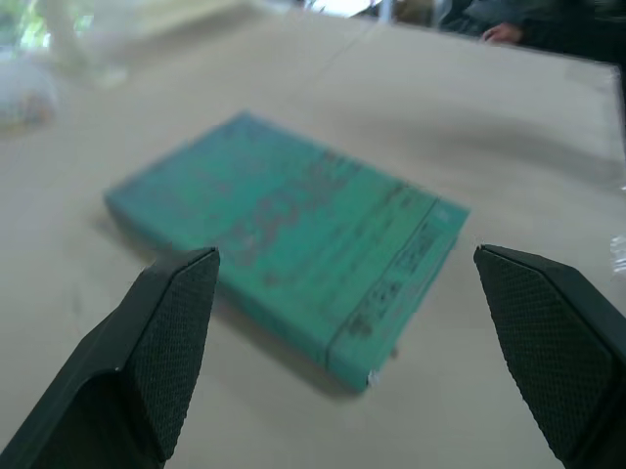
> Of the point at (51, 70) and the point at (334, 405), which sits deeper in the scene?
the point at (51, 70)
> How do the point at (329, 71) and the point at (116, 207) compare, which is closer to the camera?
the point at (116, 207)
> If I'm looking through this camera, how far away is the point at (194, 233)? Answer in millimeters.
about 275 mm
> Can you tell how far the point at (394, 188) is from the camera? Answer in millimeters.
about 318 mm
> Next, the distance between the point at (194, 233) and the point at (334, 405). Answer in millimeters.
about 149 mm
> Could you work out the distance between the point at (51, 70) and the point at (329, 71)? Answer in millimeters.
about 362 mm
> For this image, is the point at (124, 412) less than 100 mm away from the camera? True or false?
true
